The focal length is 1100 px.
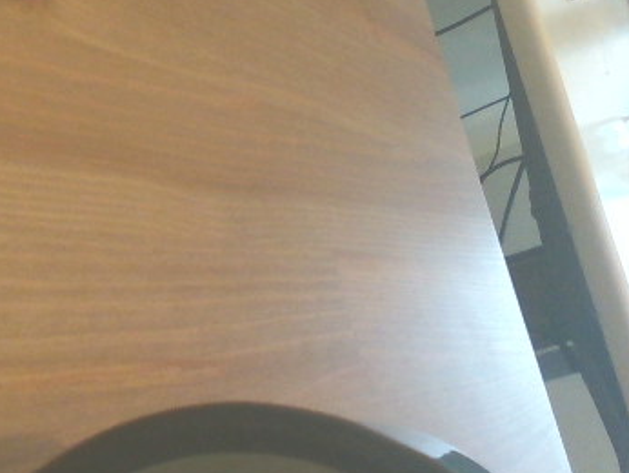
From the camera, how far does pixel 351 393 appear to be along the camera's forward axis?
0.320m

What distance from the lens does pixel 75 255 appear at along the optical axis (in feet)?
0.755

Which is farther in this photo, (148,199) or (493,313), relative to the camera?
(493,313)

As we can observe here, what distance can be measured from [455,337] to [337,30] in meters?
0.123

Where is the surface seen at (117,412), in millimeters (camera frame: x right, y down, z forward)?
(-40, 35, 225)

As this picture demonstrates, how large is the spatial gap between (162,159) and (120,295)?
0.046m

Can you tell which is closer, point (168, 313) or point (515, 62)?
point (168, 313)

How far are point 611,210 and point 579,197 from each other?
0.104 ft

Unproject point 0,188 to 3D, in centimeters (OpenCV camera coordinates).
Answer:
(-6.1, -0.9, 21.6)

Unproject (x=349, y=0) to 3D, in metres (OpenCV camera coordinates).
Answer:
(0.014, -0.094, 0.434)

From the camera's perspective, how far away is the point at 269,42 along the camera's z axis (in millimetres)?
352

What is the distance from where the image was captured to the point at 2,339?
0.668 ft

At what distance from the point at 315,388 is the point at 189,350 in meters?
0.057

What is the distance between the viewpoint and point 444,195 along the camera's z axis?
1.495 ft

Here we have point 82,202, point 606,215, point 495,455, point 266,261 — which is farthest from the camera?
point 606,215

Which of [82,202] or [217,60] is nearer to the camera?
[82,202]

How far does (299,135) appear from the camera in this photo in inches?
13.73

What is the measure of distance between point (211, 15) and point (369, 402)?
12.4 centimetres

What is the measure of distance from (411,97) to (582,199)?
200 mm

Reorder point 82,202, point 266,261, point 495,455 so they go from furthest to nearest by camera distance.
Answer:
point 495,455 > point 266,261 > point 82,202

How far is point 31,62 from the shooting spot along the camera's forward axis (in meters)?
0.238

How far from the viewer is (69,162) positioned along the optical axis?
0.238 metres

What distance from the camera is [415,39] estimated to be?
0.495m
